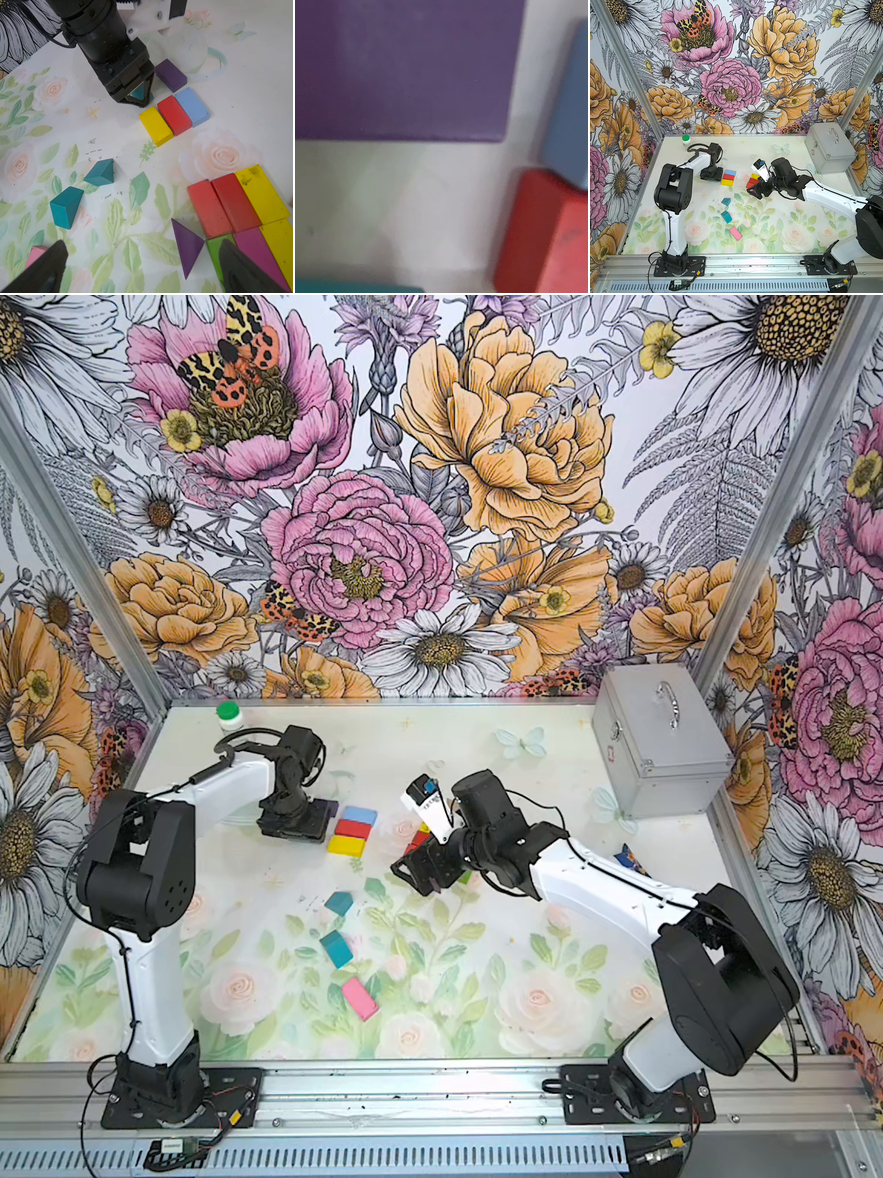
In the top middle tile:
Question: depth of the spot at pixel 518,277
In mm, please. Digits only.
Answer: 97

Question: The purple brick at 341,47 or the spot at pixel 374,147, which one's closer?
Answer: purple brick at 341,47

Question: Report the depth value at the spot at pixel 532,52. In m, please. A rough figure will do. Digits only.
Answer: 0.09

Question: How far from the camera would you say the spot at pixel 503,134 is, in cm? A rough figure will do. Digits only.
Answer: 8

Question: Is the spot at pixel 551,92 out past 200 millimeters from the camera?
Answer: Nope

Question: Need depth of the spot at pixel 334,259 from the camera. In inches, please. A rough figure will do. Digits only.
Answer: 4

